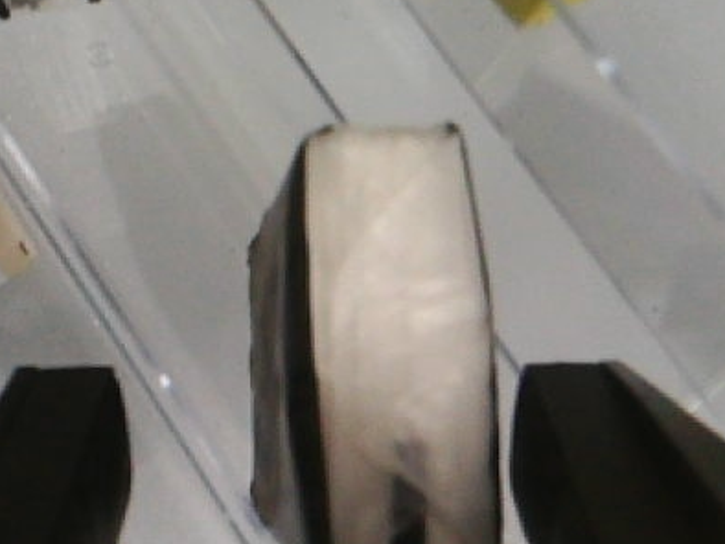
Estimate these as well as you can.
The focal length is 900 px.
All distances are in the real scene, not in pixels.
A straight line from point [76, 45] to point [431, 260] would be 18.7 centimetres long.
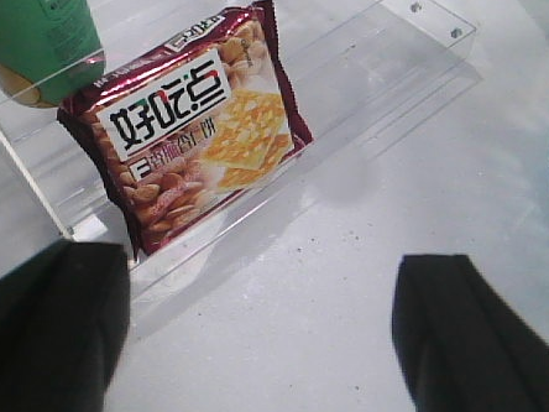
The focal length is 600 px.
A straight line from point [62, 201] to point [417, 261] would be 38.0 centimetres long.
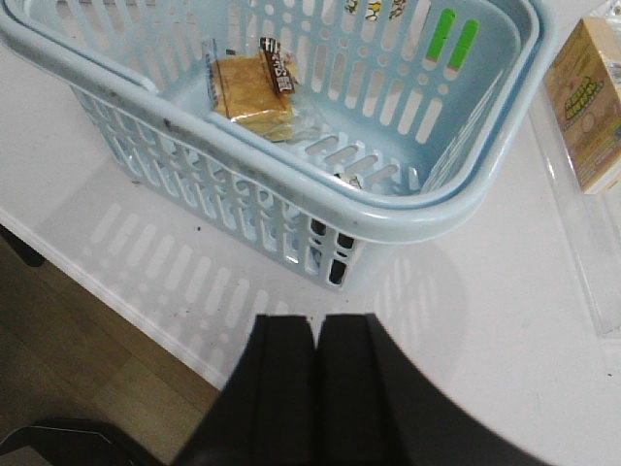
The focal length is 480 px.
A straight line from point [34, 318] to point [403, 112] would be 110.1 centimetres long.
